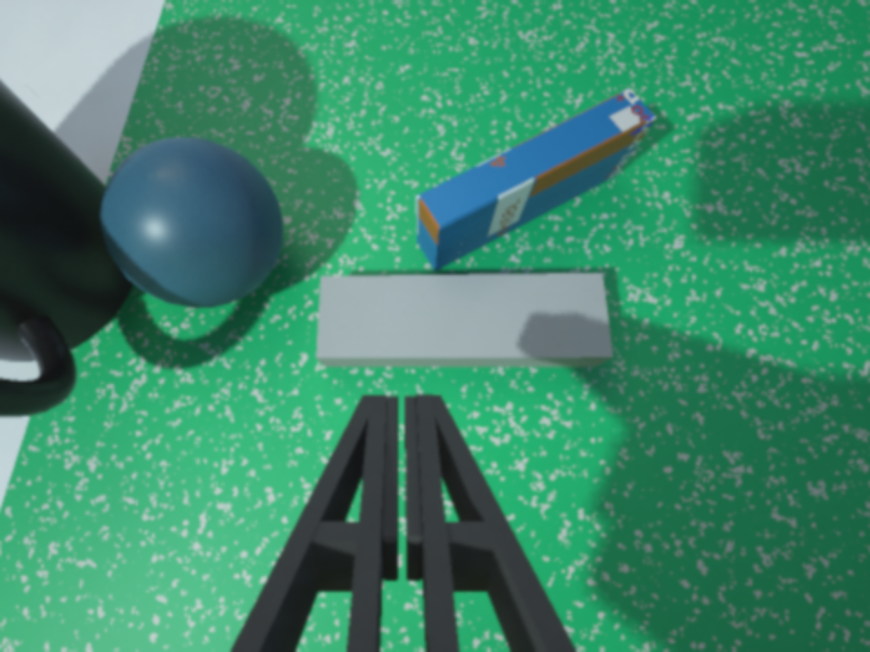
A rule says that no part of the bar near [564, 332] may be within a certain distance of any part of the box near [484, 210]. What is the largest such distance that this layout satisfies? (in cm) approx. 0.8 cm
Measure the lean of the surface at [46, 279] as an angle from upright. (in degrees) approx. 3 deg
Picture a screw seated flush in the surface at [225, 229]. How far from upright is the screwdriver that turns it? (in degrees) approx. 50 deg
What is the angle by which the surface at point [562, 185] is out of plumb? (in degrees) approx. 0 deg
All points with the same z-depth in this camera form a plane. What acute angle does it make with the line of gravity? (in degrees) approx. 73 deg
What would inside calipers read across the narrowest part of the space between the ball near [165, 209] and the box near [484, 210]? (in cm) approx. 4.7 cm
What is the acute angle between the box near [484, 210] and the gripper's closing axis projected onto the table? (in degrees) approx. 28 deg
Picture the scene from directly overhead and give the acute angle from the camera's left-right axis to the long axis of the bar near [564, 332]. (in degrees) approx. 1 deg
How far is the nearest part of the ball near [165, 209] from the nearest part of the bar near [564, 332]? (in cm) approx. 1.7 cm
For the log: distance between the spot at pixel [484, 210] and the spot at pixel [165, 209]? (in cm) approx. 9.7 cm
